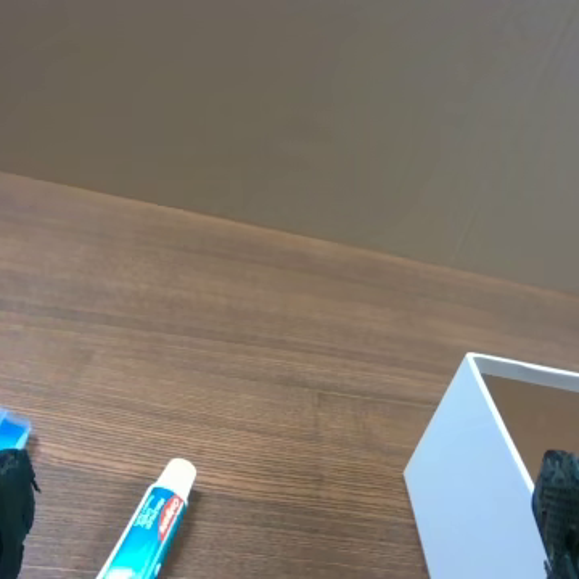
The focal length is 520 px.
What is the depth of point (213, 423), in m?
0.335
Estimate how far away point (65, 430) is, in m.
0.302
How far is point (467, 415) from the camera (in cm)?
27.0
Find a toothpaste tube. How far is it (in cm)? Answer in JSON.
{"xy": [150, 523], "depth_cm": 24.5}
